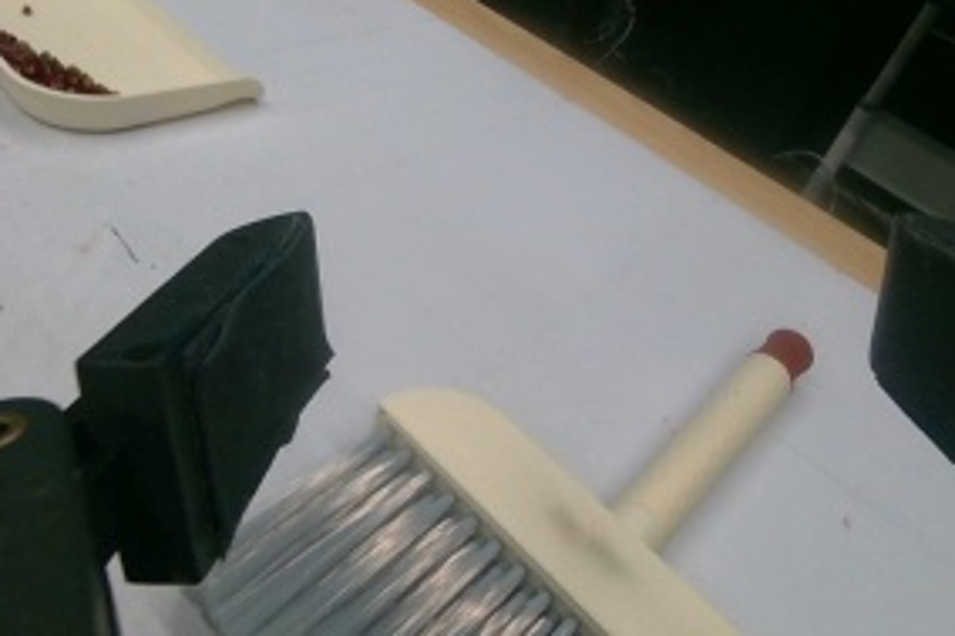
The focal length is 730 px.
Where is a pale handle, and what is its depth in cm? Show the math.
Pixel: (701, 452)
Edge pixels: (684, 428), (728, 466)
Size in pixels = sqrt((728 - 684)^2 + (466 - 428)^2) = 58 px
Real size: about 2.0 cm
Distance = focal length * real size / size in pixels = 730 * 2.0 / 58 = 25.2 cm
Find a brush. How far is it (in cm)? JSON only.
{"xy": [445, 536], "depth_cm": 20.4}
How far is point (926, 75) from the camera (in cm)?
147.7
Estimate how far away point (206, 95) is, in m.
0.346
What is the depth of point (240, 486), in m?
0.077
